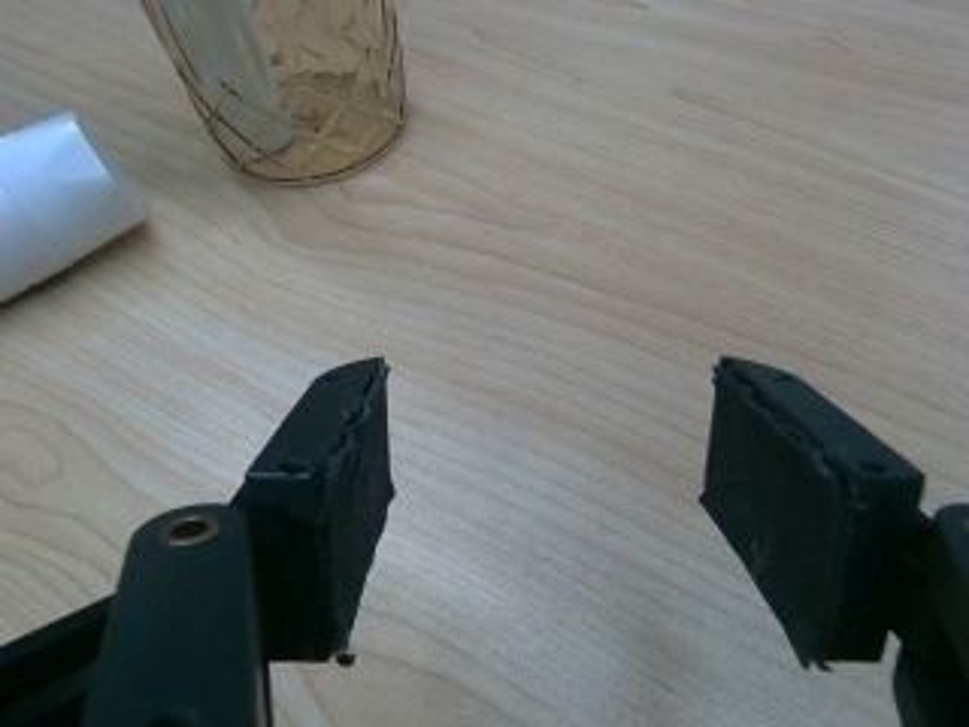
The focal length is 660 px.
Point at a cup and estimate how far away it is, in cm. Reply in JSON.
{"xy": [289, 65], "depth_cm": 19.8}
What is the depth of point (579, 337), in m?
0.18
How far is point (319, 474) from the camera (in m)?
0.07
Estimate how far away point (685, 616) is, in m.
0.14
